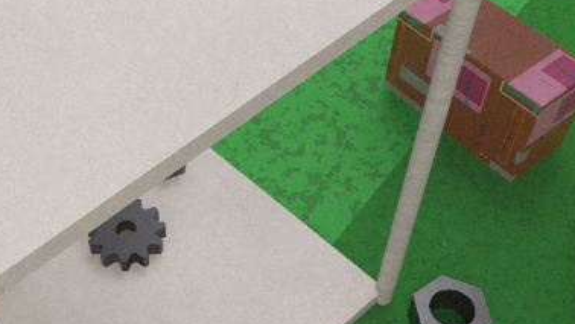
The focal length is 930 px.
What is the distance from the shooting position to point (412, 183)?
465 mm

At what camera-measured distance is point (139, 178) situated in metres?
0.278

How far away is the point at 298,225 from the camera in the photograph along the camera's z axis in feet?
1.876

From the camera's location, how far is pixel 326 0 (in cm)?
33.4

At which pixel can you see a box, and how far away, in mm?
[496, 82], 581 mm

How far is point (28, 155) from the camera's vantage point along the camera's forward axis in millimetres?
280

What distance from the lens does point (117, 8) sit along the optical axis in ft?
1.071

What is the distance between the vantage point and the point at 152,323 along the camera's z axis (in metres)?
0.520

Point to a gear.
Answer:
[131, 245]
